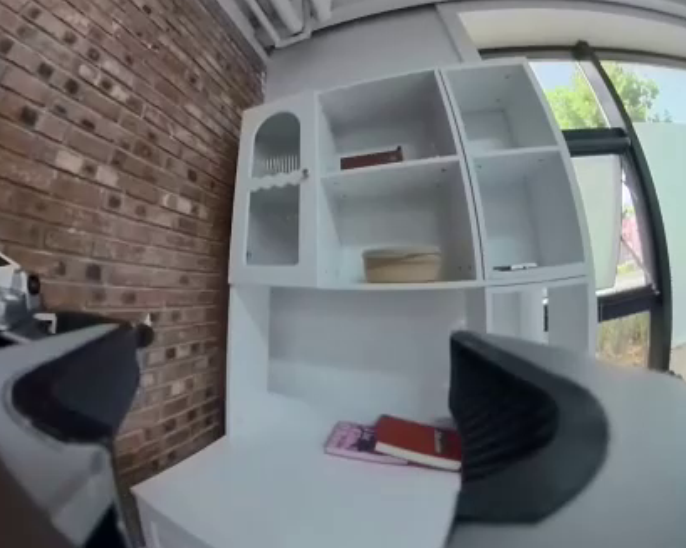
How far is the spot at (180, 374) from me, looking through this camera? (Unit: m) around 0.708 meters
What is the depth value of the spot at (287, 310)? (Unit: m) around 1.064 meters
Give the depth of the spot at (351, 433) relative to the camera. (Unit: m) around 0.809 meters
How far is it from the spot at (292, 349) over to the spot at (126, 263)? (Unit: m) around 0.720 meters
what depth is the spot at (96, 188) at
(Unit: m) around 0.393 meters
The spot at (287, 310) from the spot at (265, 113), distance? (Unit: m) around 0.790 meters
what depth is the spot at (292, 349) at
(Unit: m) around 1.057 meters
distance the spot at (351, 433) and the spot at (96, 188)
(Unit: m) around 1.007 meters
